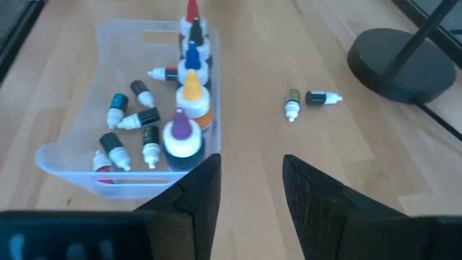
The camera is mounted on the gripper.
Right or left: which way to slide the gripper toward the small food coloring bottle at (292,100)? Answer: Right
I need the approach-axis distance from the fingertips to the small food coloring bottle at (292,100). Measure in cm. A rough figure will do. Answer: 21 centimetres
